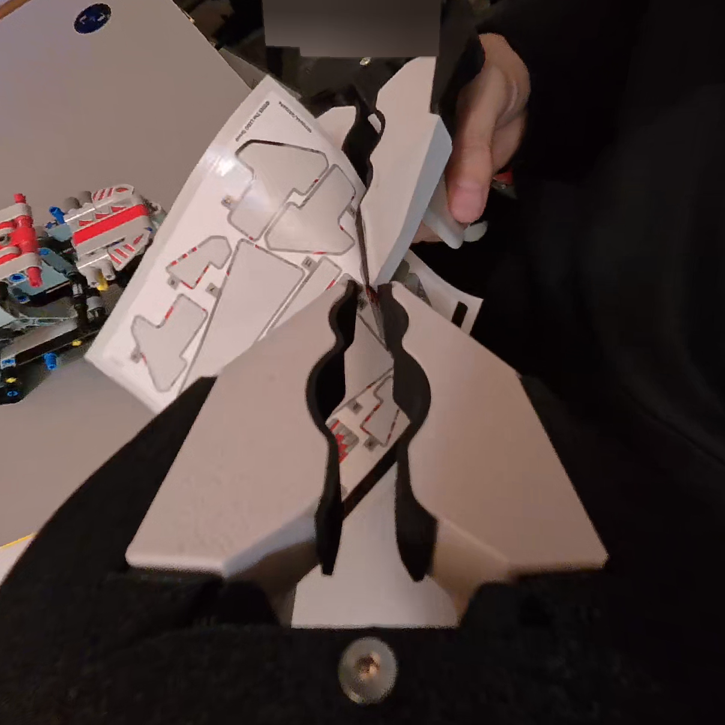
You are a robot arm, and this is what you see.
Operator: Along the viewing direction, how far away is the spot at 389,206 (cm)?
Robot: around 15.2 cm
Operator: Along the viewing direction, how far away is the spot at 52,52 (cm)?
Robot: around 40.1 cm
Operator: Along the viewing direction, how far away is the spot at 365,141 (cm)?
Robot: around 19.1 cm
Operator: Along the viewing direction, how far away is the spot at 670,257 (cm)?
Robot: around 21.6 cm
